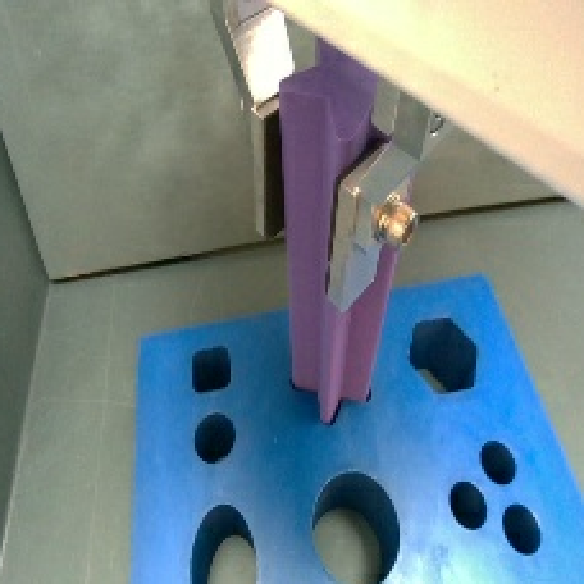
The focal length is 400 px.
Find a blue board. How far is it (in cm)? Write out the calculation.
Pixel: (454, 462)
Endpoints: (137, 466), (567, 466)
Apparent size = 567 - 137 = 430 px
Actual size ≈ 23.1 cm
Distance from the camera = focal length · actual size / apparent size = 400 · 23.1 / 430 = 21.5 cm
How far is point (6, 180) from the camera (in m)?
0.305
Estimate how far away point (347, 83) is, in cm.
12.1
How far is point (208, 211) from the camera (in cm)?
33.3
